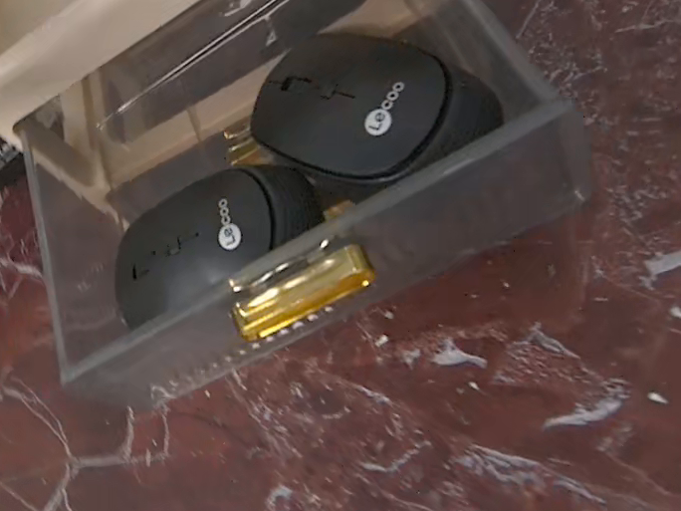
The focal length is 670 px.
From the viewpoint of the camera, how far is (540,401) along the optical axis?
410 mm

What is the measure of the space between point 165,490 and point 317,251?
283 millimetres

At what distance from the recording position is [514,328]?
16.79 inches

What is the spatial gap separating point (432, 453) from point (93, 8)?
285mm

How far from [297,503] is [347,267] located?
23.1 centimetres

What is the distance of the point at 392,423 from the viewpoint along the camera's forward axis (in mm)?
427

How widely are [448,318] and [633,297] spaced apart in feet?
0.275

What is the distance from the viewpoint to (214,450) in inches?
17.73

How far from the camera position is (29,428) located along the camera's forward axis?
0.501m

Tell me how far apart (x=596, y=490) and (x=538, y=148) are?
0.697 ft

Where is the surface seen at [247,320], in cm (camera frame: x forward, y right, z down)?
(24.2, -3.3, 2.1)

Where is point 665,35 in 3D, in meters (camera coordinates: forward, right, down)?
(0.460, 0.168, -0.118)

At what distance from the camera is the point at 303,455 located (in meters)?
0.433

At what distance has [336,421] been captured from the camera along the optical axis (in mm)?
436

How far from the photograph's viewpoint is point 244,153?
1.110ft

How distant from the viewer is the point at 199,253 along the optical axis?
0.274 m

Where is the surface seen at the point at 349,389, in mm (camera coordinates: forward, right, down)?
(440, 0, 73)

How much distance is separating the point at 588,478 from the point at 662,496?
0.026 metres
